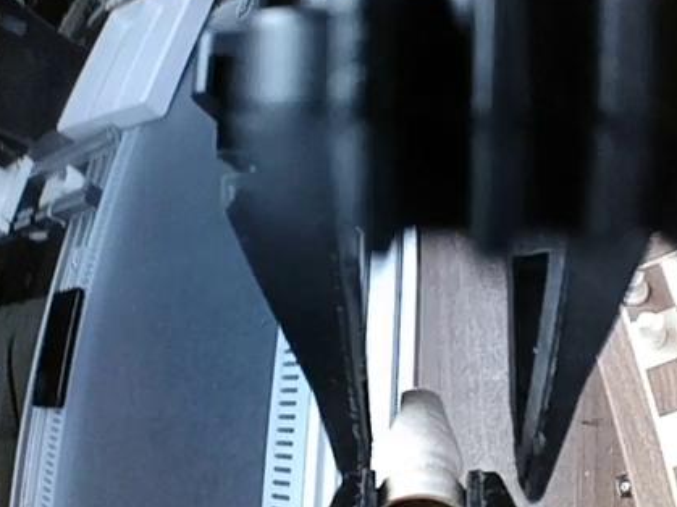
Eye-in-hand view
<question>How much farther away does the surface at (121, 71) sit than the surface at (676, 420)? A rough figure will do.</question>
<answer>54 centimetres</answer>
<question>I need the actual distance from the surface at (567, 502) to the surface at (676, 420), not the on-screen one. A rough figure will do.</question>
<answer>9 centimetres</answer>
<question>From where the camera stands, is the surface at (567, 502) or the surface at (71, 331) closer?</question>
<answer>the surface at (567, 502)</answer>
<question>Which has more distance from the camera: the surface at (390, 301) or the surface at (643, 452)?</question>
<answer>the surface at (390, 301)</answer>
